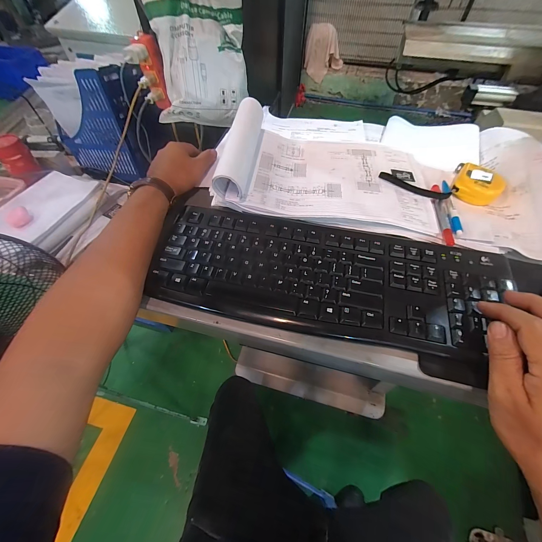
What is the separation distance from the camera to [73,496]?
3.359ft

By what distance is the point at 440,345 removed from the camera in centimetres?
26.6

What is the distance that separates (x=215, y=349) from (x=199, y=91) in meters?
1.132

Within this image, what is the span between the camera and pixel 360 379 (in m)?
1.091

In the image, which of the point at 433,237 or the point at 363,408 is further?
the point at 363,408

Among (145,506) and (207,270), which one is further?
(145,506)

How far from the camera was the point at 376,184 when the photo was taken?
0.381 m

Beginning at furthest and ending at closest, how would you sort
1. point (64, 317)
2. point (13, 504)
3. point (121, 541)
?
point (121, 541), point (64, 317), point (13, 504)

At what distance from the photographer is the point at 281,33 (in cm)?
182.3

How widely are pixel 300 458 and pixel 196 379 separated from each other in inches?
23.49

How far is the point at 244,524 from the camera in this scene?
0.459 m

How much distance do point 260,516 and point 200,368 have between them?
2.941 feet

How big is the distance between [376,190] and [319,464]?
121.8 cm

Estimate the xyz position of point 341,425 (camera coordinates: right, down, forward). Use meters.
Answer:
(0.326, 0.715, 1.170)

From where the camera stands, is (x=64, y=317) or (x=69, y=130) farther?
(x=69, y=130)

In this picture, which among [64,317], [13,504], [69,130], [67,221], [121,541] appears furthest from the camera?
[121,541]

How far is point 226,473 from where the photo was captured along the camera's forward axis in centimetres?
53.4

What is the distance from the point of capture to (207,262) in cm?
32.2

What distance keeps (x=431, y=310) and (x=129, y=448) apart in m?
1.322

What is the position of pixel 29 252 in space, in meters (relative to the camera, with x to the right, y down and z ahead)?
(-0.564, -0.044, 0.591)

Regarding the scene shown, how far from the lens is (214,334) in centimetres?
137.8

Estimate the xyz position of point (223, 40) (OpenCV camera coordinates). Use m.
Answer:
(-0.106, -0.510, 0.561)

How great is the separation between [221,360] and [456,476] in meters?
1.109
